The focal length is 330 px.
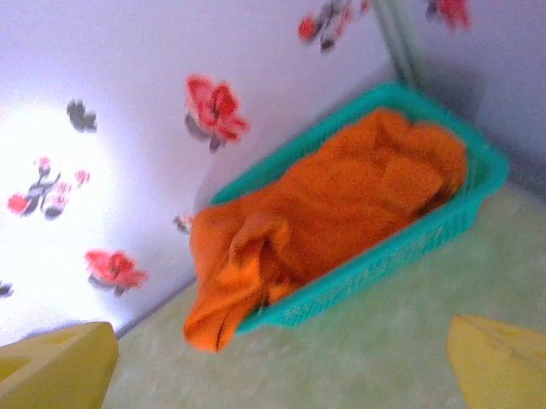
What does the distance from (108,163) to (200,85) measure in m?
0.174

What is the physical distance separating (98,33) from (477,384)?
471mm

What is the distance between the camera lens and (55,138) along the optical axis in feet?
1.439

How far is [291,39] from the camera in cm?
46.2

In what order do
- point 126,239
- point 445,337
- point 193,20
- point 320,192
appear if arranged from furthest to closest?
point 126,239 → point 320,192 → point 193,20 → point 445,337

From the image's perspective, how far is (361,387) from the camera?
36.8 cm

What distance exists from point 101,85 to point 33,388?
17.19 inches

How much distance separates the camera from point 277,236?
16.48 inches

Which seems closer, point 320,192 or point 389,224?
point 389,224

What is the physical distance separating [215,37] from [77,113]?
0.205m

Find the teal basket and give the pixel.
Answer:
(409, 247)

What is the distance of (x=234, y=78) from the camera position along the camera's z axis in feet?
1.535

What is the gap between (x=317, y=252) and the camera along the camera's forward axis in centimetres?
44.5

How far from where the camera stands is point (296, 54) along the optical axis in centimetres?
47.6

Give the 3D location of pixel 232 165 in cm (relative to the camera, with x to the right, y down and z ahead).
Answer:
(-6.5, -6.4, 54.1)

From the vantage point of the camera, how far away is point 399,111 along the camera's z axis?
481 millimetres

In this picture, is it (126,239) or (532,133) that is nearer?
(532,133)

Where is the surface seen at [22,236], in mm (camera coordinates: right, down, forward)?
(-378, 48, 498)
